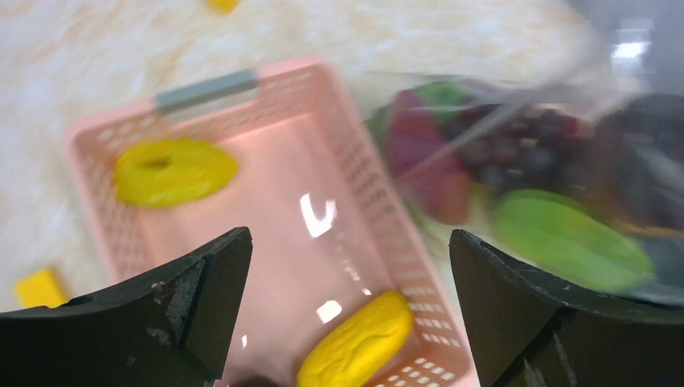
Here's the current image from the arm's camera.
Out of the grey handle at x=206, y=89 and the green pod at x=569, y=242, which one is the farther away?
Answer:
The grey handle.
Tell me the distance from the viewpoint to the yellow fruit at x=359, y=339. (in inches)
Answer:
11.3 in.
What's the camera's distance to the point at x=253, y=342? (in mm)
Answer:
305 mm.
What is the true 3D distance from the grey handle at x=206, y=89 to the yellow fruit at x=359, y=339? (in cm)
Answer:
23.5 cm.
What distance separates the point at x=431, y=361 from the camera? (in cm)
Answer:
30.4 cm.
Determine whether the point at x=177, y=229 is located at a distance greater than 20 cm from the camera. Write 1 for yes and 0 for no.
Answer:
1
